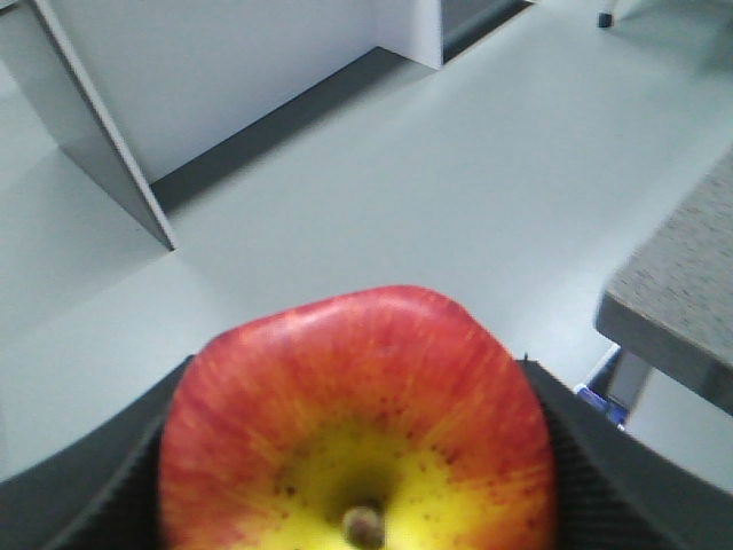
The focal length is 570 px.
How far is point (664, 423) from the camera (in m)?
0.376
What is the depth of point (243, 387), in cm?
8.4
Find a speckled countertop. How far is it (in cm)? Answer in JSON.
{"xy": [682, 304], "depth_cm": 33.3}
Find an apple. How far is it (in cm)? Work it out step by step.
Location: (357, 391)
Edges: (167, 418), (543, 418)
Apparent size = 543 − 167 = 376 px
True size ≈ 5.7 cm
Depth = focal length × true size / apparent size = 570 × 5.7 / 376 = 8.6 cm
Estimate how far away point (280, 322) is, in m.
0.092
